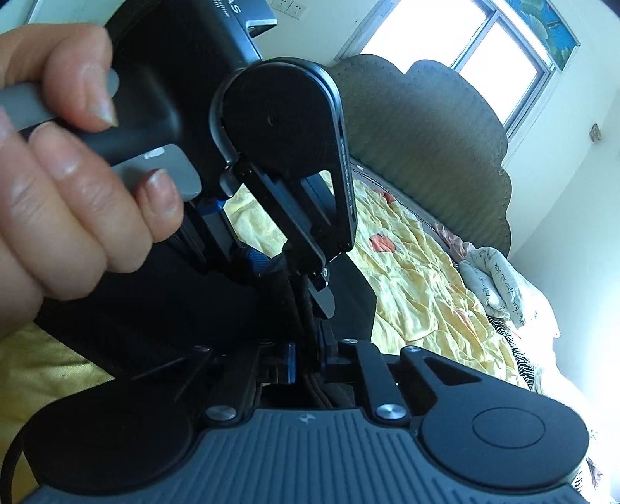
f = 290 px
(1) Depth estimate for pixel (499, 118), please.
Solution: About 137.6 centimetres
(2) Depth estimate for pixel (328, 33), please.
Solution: About 116.0 centimetres
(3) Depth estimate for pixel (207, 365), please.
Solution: About 7.9 centimetres
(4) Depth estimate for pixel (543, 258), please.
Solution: About 158.8 centimetres
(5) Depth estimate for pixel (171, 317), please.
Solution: About 14.3 centimetres
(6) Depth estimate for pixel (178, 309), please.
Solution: About 15.0 centimetres
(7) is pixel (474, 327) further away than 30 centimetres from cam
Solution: Yes
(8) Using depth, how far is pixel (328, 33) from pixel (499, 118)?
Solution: About 115.5 centimetres
